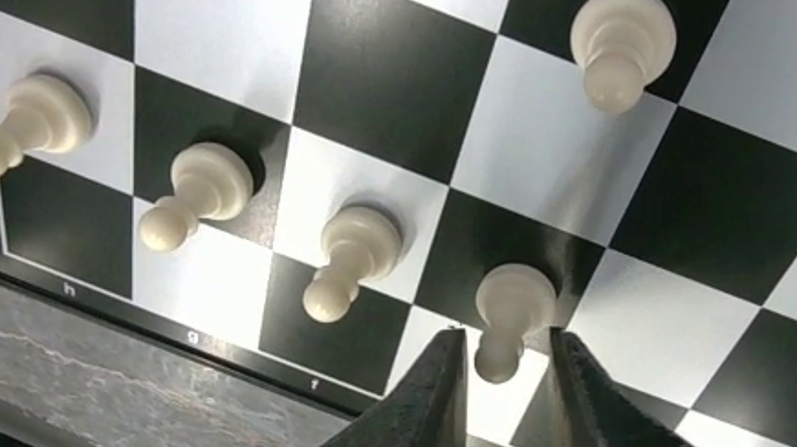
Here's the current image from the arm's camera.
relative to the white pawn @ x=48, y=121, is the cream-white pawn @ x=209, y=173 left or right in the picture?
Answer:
Right.
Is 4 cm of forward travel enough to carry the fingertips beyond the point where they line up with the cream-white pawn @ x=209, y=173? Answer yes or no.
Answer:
Yes.
